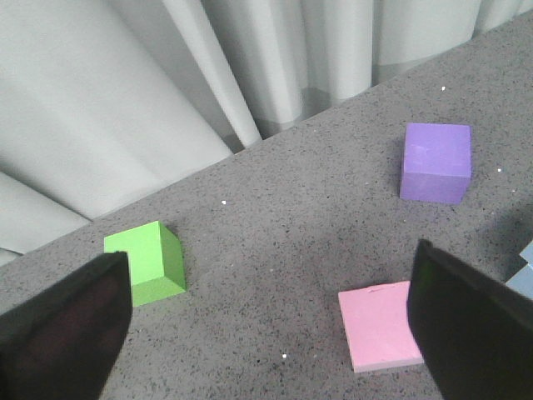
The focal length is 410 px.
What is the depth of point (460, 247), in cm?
40.7
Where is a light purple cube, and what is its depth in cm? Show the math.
Position in the image: (437, 164)
Edge pixels: (434, 202), (441, 124)
Size in the image = sqrt((441 - 434)**2 + (202 - 124)**2) = 78 px
Physical size ~ 8.1 cm
Depth = focal length * physical size / size in the image = 410 * 8.1 / 78 = 42.6 cm
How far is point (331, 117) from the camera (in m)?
0.513
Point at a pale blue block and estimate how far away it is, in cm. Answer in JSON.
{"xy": [520, 282], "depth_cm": 35.9}
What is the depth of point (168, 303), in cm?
43.6
